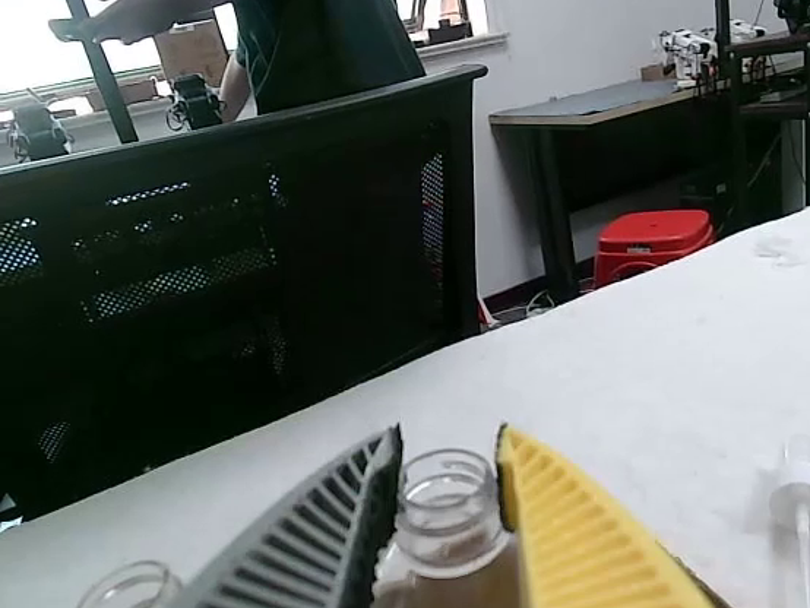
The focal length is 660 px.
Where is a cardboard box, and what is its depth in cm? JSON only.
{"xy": [190, 48], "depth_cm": 190.7}
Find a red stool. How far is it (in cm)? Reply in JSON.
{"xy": [641, 241], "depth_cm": 167.4}
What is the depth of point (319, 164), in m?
0.508
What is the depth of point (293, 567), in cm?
9.1
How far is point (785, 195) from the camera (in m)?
2.374
